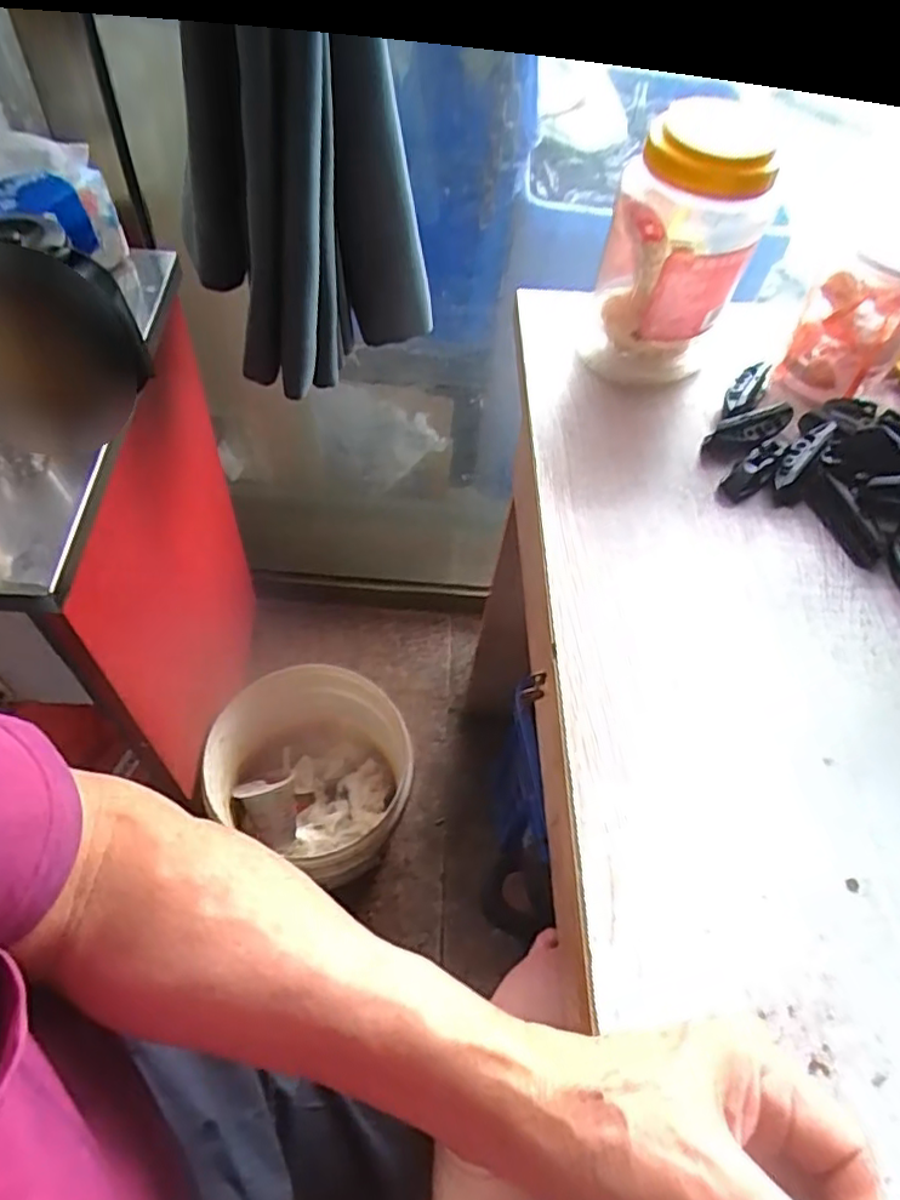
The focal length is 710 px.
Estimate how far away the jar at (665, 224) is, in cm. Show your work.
Endpoints: (724, 98), (645, 386)
Real size ≈ 21.0 cm
Size in the image = √((724 − 645)² + (386 − 98)²) = 299 px
Depth = focal length × real size / size in the image = 710 × 21.0 / 299 = 49.9 cm
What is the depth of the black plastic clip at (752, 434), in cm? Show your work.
Endpoints: (701, 447), (792, 417)
Real size ≈ 6.9 cm
Size in the image = √((792 − 701)² + (447 − 417)²) = 96 px
Depth = focal length × real size / size in the image = 710 × 6.9 / 96 = 51.0 cm
